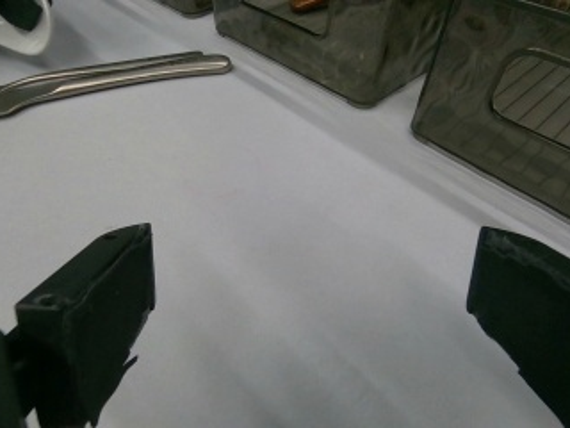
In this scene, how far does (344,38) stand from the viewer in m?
0.21

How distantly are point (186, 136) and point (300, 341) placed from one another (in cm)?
13.0

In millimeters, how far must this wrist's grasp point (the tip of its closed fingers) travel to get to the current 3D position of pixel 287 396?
53

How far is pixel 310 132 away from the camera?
0.21 meters

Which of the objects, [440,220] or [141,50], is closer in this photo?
[440,220]

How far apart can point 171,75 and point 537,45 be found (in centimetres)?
19.8

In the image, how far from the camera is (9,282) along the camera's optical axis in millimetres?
150

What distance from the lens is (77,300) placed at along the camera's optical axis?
0.06 meters

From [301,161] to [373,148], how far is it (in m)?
0.04

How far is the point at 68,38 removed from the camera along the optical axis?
0.952 feet

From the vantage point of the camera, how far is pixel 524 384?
0.13m

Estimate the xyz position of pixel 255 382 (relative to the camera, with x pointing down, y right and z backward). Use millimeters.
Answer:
(55, -10, -127)

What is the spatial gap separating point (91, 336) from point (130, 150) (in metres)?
0.16

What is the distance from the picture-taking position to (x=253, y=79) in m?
0.25

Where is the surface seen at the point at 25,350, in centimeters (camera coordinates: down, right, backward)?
(2.1, -4.0, -5.9)

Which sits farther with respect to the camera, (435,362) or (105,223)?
(105,223)

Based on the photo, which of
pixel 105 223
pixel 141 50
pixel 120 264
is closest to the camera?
pixel 120 264

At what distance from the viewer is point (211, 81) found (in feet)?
0.82

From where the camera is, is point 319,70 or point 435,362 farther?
point 319,70

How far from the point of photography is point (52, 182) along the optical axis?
0.19 metres

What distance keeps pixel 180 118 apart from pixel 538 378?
0.20 meters

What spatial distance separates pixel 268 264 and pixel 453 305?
7.2 centimetres

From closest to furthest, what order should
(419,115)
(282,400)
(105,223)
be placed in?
(282,400)
(105,223)
(419,115)

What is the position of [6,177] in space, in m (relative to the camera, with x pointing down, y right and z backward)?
(-0.019, -0.141, -0.190)

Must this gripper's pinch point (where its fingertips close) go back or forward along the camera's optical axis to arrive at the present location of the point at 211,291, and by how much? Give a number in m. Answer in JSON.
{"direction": "forward", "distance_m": 0.036}

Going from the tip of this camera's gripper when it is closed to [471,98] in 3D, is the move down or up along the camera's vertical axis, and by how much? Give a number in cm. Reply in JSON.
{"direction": "up", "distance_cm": 5.9}

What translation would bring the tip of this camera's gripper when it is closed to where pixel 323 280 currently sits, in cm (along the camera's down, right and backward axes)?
(2.0, 1.0, -4.0)
